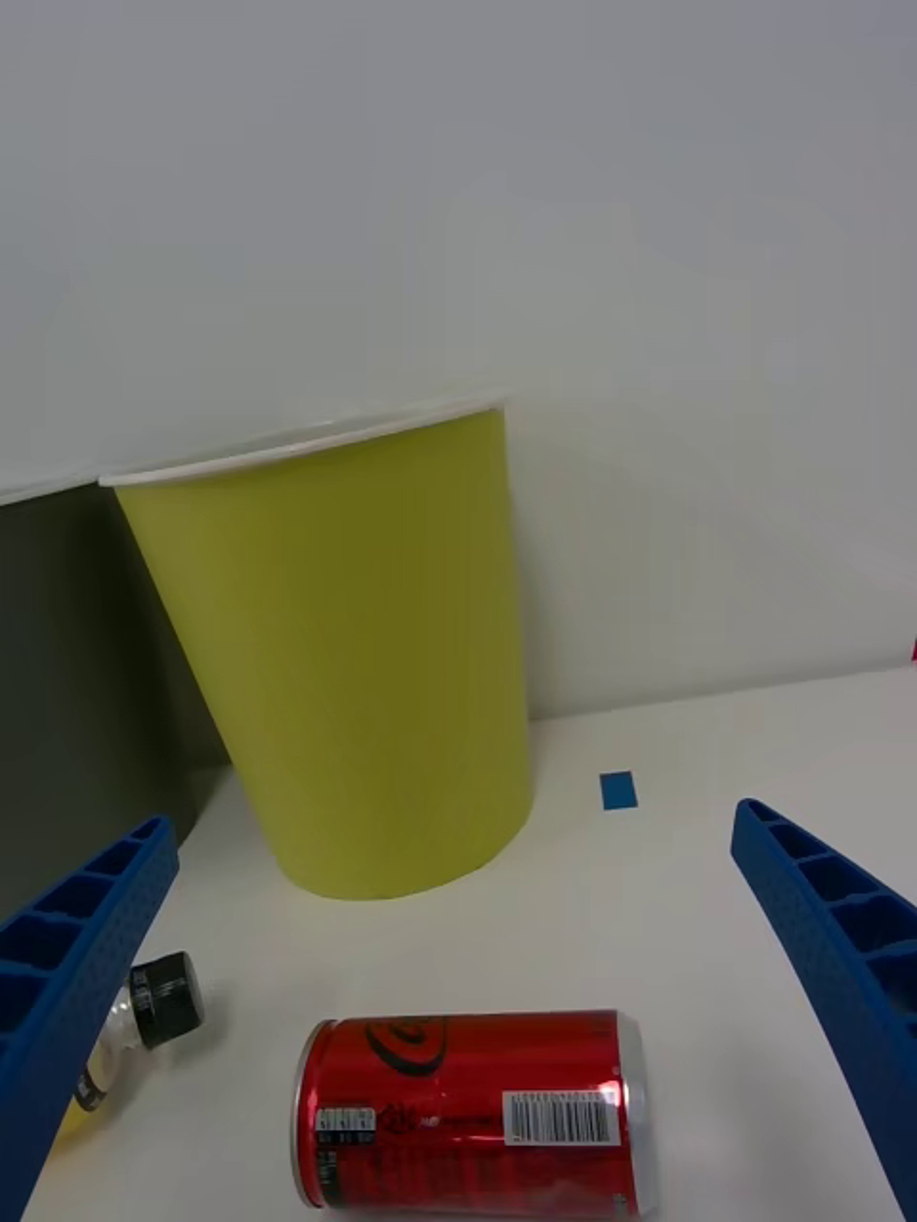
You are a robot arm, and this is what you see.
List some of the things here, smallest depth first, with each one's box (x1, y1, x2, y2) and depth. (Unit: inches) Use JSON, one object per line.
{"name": "red soda can", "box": [292, 1010, 657, 1218], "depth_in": 8.4}
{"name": "bottle with black cap", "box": [57, 951, 204, 1142], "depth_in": 11.3}
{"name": "yellow trash bin", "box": [101, 399, 531, 899], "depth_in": 12.5}
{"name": "dark gray trash bin", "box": [0, 483, 197, 918], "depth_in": 15.8}
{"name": "blue square sticker", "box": [600, 771, 638, 811], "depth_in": 17.2}

